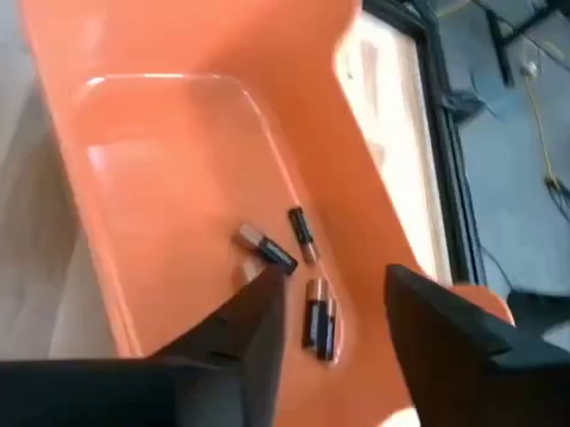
I want the depth gap: how far behind the point at 316,338 is the point at 559,268?
Just about 1.905 meters.
I'd like to know the distance between the point at 23,116 and the point at 316,338.
That's roughly 0.225 meters.
What distance is the point at 334,357 from the camera at?
0.263 meters or so.
